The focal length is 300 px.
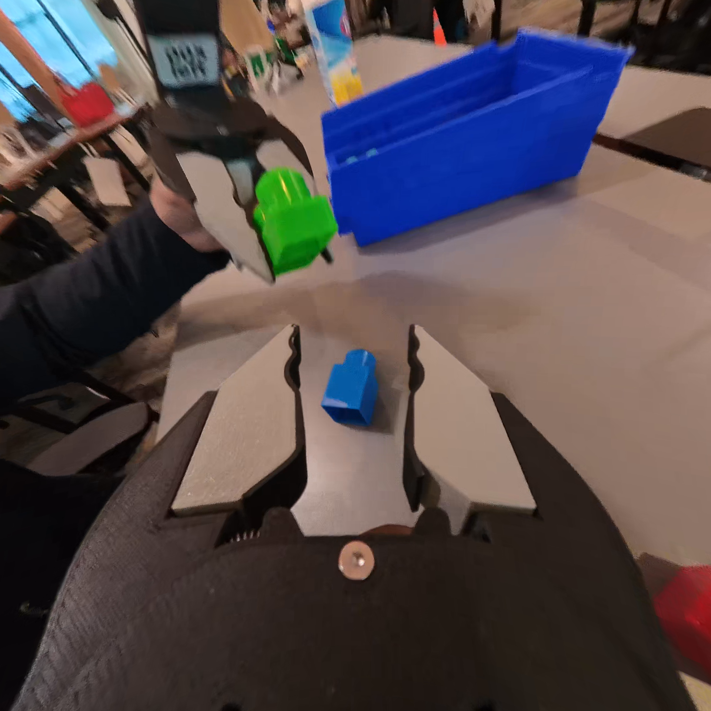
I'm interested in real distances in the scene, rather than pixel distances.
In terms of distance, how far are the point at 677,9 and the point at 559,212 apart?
2816 mm

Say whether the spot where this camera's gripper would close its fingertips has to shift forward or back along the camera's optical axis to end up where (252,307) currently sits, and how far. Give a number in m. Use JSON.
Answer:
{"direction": "forward", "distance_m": 0.222}

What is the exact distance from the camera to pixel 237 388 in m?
0.09

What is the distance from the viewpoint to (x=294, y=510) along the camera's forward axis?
0.701ft

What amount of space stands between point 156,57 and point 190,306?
11.18 inches

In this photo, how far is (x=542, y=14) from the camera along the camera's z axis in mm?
3314

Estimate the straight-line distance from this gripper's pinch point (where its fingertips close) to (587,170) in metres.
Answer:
0.38

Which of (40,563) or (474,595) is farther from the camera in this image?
(40,563)

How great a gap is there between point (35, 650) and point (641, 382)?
0.51 metres

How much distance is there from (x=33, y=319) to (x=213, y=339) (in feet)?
0.55

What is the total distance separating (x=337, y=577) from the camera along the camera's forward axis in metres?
0.05

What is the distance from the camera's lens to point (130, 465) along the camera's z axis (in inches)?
49.09

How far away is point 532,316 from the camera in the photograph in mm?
251

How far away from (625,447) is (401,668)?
0.21 m

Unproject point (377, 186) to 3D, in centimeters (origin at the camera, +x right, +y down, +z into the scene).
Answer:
(2.4, -18.0, 31.7)

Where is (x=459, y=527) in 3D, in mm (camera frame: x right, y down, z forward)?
(23, 38, 66)

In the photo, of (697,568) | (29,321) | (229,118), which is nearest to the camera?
(697,568)

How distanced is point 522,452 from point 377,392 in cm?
17.9

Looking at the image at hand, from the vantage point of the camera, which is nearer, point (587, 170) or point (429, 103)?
point (587, 170)

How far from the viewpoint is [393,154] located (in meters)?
0.29

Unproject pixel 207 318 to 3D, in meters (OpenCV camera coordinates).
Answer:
(-0.194, -0.049, 0.391)

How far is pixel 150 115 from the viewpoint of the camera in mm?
194

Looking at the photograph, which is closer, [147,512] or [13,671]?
[147,512]

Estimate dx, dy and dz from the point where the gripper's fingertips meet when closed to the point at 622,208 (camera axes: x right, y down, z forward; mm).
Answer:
(262, -129, 140)

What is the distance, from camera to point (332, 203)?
32.7 cm

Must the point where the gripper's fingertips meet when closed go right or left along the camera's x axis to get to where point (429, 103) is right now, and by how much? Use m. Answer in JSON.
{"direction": "right", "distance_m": 0.106}

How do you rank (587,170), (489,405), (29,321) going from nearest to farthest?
(489,405), (29,321), (587,170)
